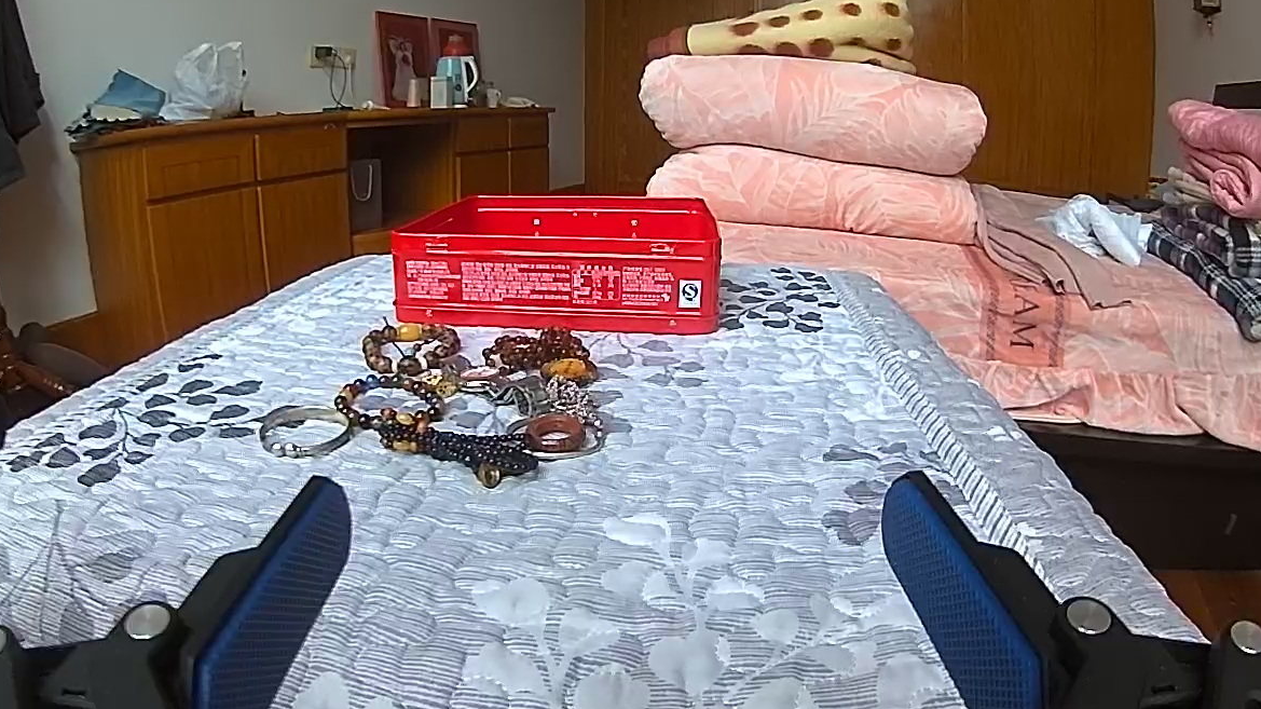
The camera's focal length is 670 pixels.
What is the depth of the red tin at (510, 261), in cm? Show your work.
True size ~ 24.0 cm
Edges: (392, 258), (720, 268)
Size in the image = sqrt((720 - 392)**2 + (268 - 258)**2) = 328 px
Depth = focal length * true size / size in the image = 670 * 24.0 / 328 = 49.0 cm
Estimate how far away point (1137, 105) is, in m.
2.660
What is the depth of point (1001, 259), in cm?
95.6
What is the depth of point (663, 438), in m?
0.319
